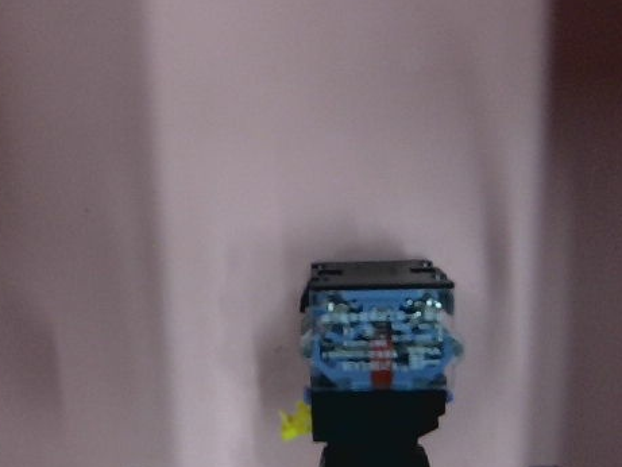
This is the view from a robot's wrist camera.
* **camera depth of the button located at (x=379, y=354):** 14.1 cm.
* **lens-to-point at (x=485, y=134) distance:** 16.3 cm.
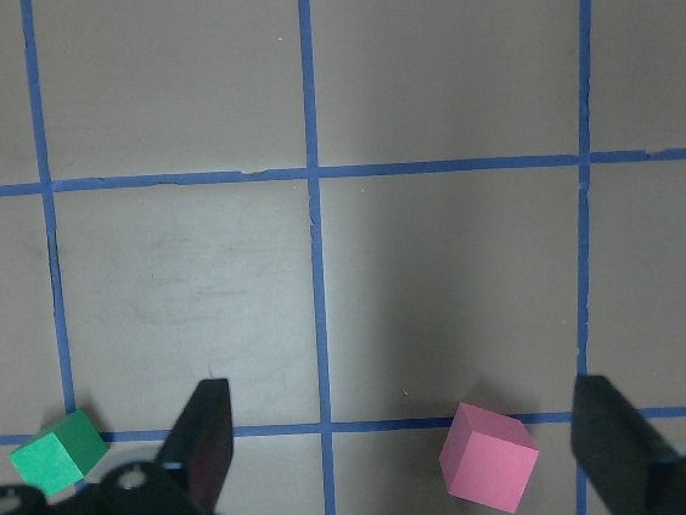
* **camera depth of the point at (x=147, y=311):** 52.4 cm.
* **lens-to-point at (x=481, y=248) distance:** 50.6 cm.
